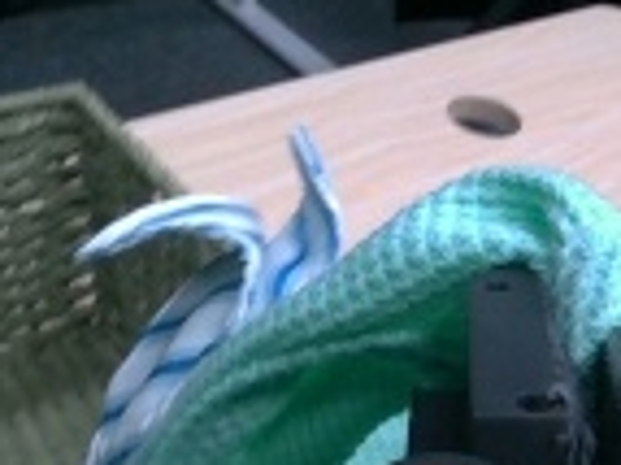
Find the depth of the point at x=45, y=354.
approx. 403 millimeters
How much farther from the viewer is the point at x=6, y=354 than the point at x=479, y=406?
approx. 322 millimeters
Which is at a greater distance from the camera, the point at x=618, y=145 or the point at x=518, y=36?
the point at x=518, y=36
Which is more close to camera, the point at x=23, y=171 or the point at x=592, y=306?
the point at x=592, y=306
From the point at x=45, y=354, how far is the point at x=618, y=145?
approx. 384 millimeters
